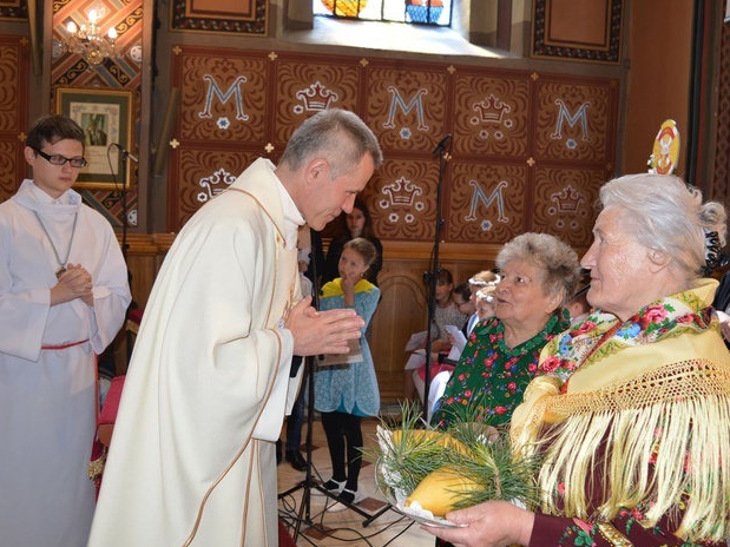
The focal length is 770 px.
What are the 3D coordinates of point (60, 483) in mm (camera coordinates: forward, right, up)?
(3306, -1281, -887)

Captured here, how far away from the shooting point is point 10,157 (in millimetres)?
7401

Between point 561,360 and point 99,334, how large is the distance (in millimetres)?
2307

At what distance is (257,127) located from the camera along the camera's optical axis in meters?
7.57

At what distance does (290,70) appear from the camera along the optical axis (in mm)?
7569

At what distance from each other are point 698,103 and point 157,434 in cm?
622

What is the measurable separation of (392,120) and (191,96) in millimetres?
1960

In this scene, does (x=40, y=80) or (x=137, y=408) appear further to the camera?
(x=40, y=80)

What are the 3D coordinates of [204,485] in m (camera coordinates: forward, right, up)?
(2.02, -0.42, -0.55)

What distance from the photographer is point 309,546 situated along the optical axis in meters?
4.27

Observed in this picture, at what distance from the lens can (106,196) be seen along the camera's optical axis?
7.31m

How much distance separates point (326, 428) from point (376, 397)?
1.49 ft

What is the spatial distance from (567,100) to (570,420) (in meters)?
6.85

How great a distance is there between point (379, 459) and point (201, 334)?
0.57 m

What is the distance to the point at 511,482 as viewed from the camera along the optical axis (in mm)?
1611

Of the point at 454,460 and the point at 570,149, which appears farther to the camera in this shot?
the point at 570,149

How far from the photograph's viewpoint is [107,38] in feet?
23.3

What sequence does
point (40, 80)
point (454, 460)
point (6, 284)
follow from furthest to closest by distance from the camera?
point (40, 80) → point (6, 284) → point (454, 460)

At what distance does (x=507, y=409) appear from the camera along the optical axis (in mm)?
2697

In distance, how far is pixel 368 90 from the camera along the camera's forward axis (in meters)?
7.70

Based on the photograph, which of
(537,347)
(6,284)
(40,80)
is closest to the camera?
(537,347)

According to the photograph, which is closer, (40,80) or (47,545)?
(47,545)

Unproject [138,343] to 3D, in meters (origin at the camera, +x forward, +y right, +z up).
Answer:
(2.08, -0.60, -0.19)
